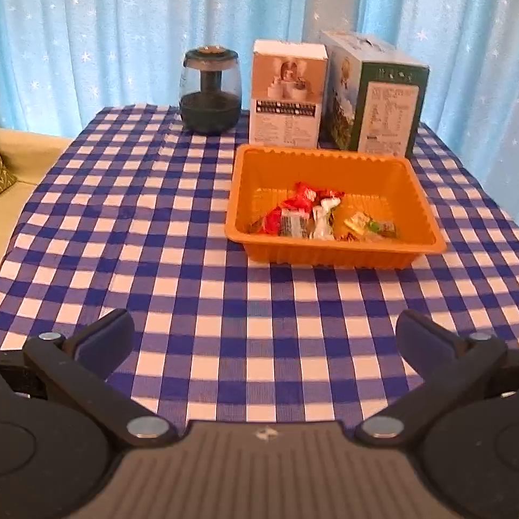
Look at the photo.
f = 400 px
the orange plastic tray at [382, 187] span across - 27.4 centimeters.
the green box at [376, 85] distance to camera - 61.5 centimeters.
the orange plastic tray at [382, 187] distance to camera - 62.9 centimeters.
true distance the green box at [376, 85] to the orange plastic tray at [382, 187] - 16.8 centimeters.
